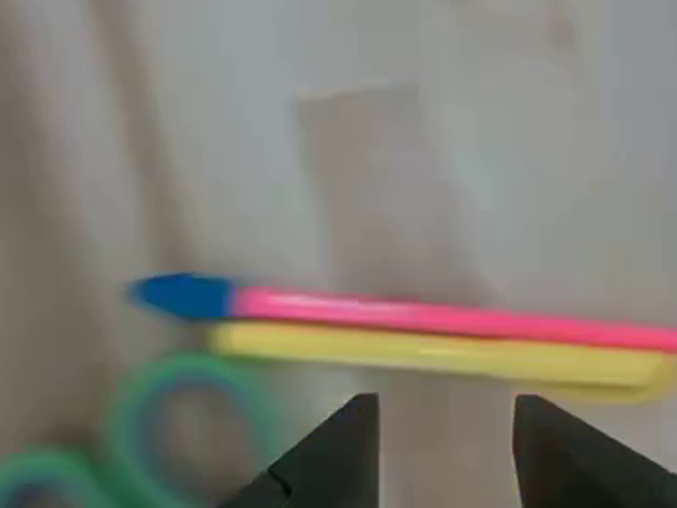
Q1. Imagine looking back at the camera from the far side of the scene. Would the green scissors be on your right or left compared to the yellow marker located at 609,374?
A1. right

Q2. To get the green scissors sliding toward the yellow marker located at 609,374, which side of it do I hit, right or left, camera view?
A2. left

Q3. A person stands in front of the camera, facing it. Which of their hands, left or right, is farther from the pink marker located at 201,298?
A3. left

Q4. Does moving the pink marker located at 201,298 to the image centre require increasing its x-coordinate?
A4. yes

